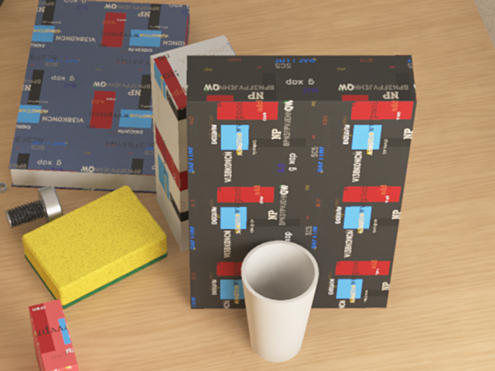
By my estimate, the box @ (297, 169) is 1.32 m from the camera.
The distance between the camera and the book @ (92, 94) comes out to 1.60 m.
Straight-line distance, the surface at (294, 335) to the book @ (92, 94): 0.35 m.
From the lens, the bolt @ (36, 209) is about 1.51 m away.
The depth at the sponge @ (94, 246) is 1.48 m.
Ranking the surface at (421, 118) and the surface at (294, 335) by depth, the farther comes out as the surface at (421, 118).
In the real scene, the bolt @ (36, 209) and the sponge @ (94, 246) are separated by 0.08 m, point to point.
